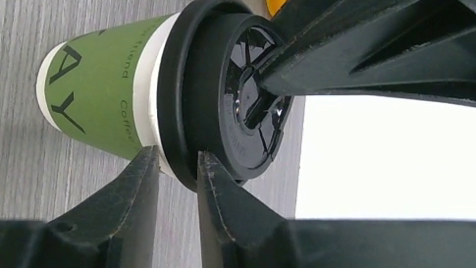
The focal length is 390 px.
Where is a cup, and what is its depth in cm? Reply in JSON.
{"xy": [157, 81], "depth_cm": 14.3}
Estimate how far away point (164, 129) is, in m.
0.142
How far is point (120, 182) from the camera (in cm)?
10.4
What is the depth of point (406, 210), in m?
0.474
